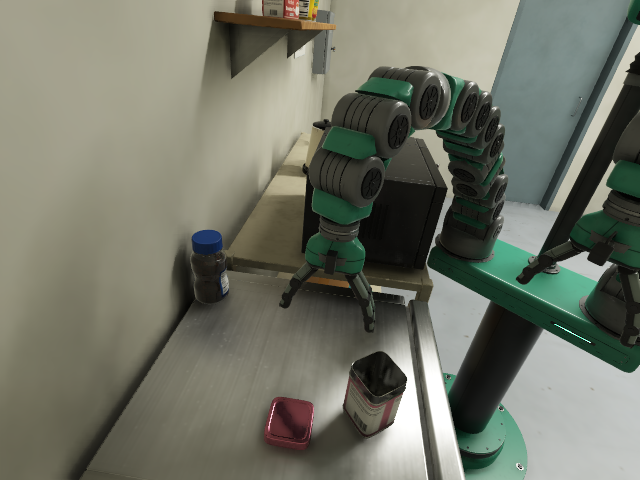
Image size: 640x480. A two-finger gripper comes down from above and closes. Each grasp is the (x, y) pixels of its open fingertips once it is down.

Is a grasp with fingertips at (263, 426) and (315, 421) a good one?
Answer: Yes

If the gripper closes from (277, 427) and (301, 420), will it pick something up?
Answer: No

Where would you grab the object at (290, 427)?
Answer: [[263, 420], [316, 427]]

